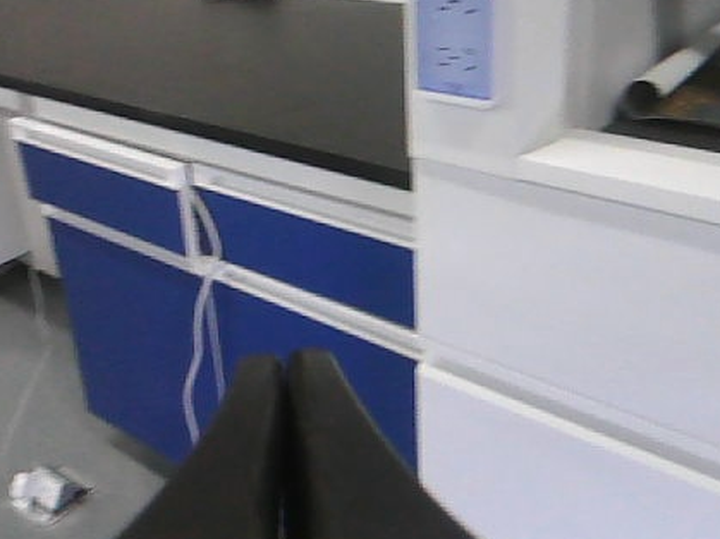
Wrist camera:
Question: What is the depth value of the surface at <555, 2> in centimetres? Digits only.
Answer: 61.1

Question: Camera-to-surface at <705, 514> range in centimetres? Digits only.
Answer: 72.3

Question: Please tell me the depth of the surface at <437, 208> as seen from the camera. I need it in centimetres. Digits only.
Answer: 73.8

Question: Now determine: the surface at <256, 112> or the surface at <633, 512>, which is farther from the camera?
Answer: surface at <256, 112>

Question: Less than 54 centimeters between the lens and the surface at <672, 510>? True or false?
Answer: False

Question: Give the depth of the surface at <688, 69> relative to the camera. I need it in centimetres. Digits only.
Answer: 77.9

